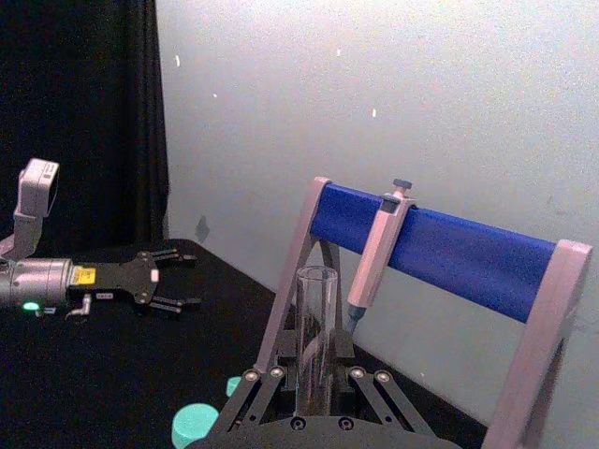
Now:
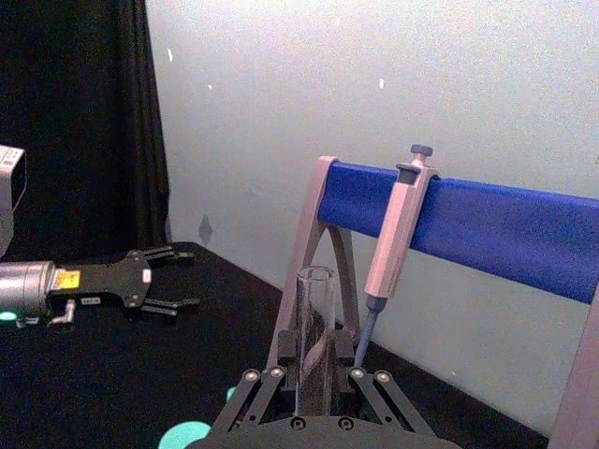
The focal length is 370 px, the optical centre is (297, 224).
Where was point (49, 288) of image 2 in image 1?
[68, 283]
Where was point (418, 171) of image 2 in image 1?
[398, 202]
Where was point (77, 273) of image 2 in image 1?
[93, 270]
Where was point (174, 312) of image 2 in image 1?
[179, 310]
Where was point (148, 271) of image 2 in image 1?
[155, 271]
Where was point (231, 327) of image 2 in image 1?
[226, 325]
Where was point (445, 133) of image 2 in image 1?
[427, 163]
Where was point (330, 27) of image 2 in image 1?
[330, 56]
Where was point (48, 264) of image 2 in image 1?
[68, 261]
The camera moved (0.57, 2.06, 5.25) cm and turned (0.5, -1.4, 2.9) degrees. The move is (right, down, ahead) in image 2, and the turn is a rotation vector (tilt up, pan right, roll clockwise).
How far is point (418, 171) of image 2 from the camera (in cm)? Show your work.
In image 1: (398, 202)
Lens distortion: small
Corrected for the turn = (398, 202) rotated by (-0.5, 1.4, -2.9) degrees = (407, 200)
Parallax in y = 200 − 171 = 29 px
Pixels from centre = 200 − 224 = -24 px
Depth = (focal length × move down − pixels from centre × move ahead) / parallax = (370 × 2.06 − (-24) × 5.25) / 29 = (762.2 − (-126)) / 29 = 888.2 / 29 = 30.6 cm
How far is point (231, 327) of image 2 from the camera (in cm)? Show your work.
In image 1: (226, 325)
Lens distortion: small
Corrected for the turn = (226, 325) rotated by (-0.5, 1.4, -2.9) degrees = (240, 331)
Parallax in x = 240 − 231 = 9 px, too small to triangulate
Depth ≈ 56.5 cm
